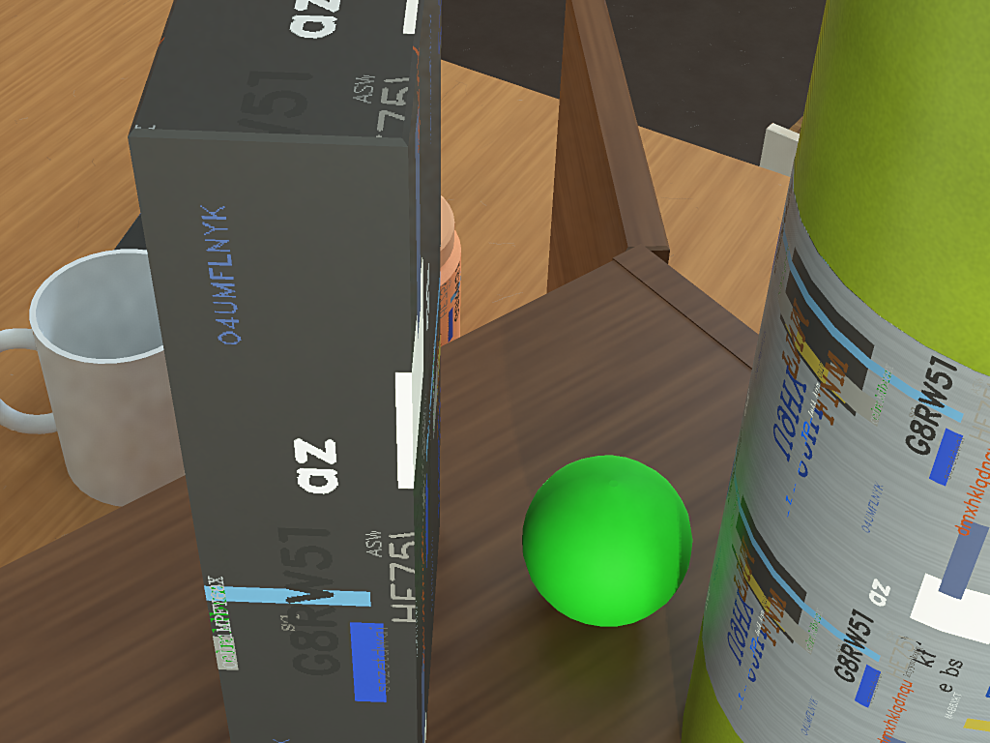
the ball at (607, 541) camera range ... 13.3 in
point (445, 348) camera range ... 17.0 in
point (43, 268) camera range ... 35.6 in
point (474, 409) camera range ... 16.4 in
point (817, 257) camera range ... 8.8 in
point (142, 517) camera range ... 15.2 in
